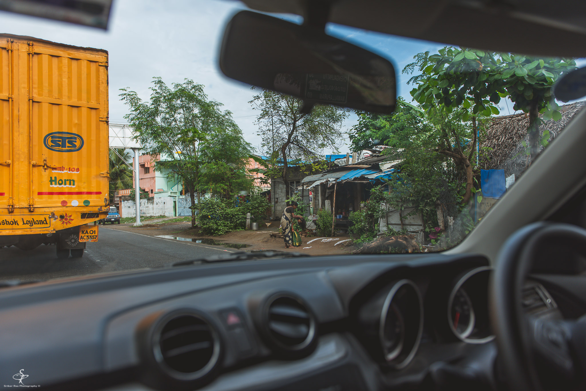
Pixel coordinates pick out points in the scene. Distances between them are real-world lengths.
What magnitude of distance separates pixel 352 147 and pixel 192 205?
20.9ft

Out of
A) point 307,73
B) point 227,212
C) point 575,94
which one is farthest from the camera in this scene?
point 227,212

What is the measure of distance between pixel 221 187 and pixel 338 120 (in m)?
8.92

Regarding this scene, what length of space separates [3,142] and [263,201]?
11559 millimetres

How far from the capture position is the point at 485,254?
2.21 meters

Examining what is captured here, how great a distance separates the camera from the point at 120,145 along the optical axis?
350 centimetres

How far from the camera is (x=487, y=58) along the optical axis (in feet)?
8.21

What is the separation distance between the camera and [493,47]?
2020 millimetres

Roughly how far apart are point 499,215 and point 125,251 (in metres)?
6.77

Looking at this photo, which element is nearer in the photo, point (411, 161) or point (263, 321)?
point (263, 321)

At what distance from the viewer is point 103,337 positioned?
1159 millimetres

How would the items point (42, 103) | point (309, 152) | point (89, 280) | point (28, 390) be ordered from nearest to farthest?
1. point (28, 390)
2. point (89, 280)
3. point (42, 103)
4. point (309, 152)

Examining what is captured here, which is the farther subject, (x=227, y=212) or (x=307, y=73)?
(x=227, y=212)

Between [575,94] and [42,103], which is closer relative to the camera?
[575,94]

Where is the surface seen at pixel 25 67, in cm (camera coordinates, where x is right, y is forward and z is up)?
(-353, 461, 170)

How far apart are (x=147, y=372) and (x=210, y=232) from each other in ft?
23.7

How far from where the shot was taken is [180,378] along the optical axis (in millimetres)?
1115

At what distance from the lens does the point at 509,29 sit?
179cm

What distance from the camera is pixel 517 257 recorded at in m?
1.18

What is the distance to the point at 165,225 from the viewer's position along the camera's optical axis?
9938 mm

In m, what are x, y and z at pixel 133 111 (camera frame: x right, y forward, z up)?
(-3.25, 7.11, 1.71)

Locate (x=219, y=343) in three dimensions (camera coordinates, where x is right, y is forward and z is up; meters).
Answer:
(-0.26, 1.23, -0.52)

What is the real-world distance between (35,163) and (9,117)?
0.94m
